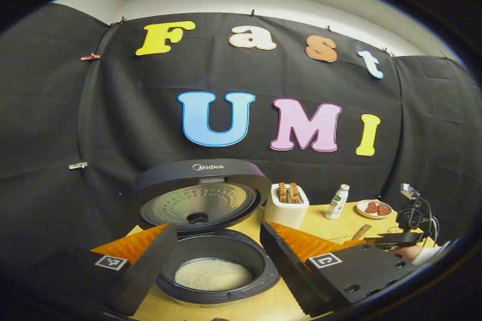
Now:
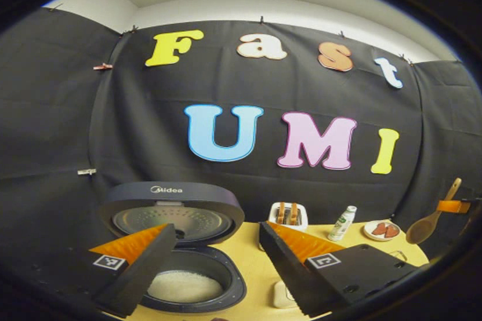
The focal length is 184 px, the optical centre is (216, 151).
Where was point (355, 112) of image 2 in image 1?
[339, 99]
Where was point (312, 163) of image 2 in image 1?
[302, 145]
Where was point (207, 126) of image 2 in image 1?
[201, 112]
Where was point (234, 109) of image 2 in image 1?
[227, 96]
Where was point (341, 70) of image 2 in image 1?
[327, 61]
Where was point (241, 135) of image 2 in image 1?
[235, 121]
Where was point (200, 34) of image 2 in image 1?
[192, 25]
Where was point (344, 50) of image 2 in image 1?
[330, 43]
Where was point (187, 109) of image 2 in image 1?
[180, 97]
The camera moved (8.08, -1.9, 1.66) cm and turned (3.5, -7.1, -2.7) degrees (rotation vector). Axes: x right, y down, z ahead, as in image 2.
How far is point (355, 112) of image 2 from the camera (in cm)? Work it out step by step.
In image 1: (339, 99)
Lens distortion: too large to triangulate
Estimated depth ≈ 67.2 cm
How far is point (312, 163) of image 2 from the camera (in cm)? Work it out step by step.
In image 1: (302, 145)
Lens distortion: too large to triangulate
Estimated depth ≈ 75.0 cm
